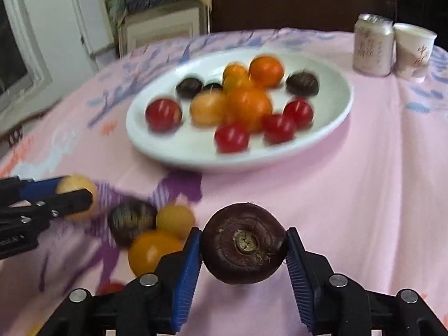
Give me the width of the dark fruit at (244, 246), please. I need it in m. Return JSON. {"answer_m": 0.040}
Quick check: how far is the dark fruit at (244, 246) from the can at (372, 31) (m)? Return JSON. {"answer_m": 0.340}
Checking: how far is the white plate at (189, 147) from the paper cup at (414, 41) (m)? Return JSON. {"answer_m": 0.342}
